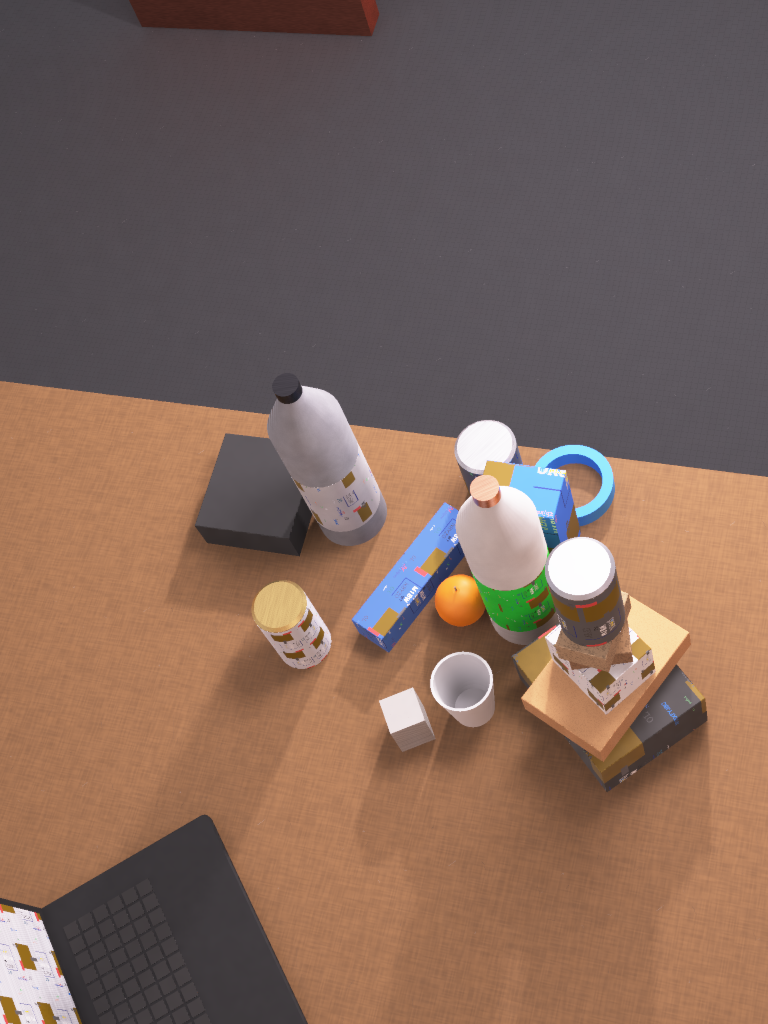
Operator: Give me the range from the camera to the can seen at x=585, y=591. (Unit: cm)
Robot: about 142 centimeters
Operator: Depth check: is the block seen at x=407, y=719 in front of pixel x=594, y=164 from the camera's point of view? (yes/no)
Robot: yes
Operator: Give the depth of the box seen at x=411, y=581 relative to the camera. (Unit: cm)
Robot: about 182 centimeters
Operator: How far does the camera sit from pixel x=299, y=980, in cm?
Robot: about 168 centimeters
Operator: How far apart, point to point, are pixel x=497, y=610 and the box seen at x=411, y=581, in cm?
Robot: about 14 centimeters
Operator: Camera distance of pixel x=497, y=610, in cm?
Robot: about 173 centimeters
